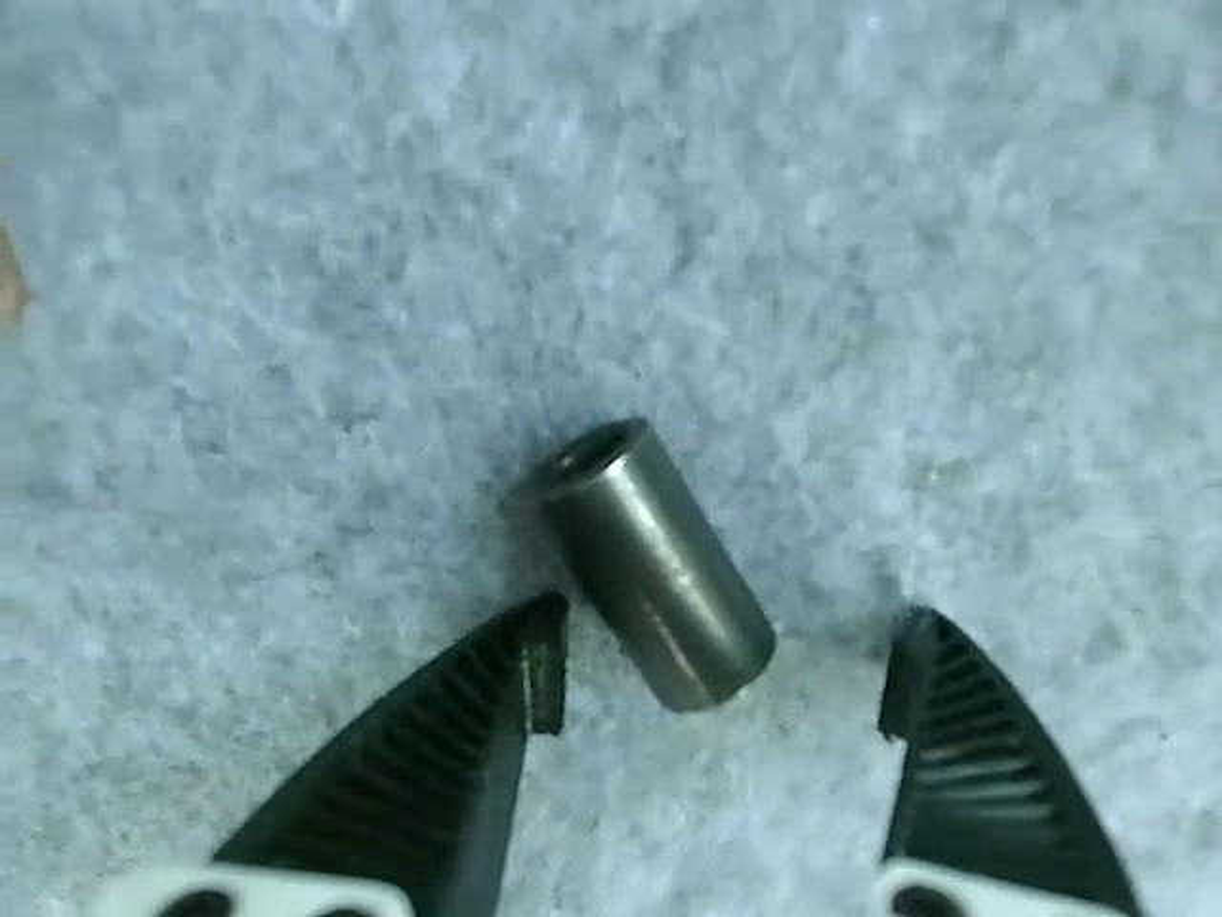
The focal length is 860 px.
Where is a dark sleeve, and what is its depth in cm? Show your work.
Pixel: (659, 562)
Endpoints: (575, 438), (731, 697)
Size in the image = sqrt((731 - 575)^2 + (697 - 438)^2) = 302 px
True size: about 3.7 cm
Distance from the camera = focal length * true size / size in the image = 860 * 3.7 / 302 = 10.5 cm
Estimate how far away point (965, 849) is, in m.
0.080
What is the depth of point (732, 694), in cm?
10.5
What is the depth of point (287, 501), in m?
0.113
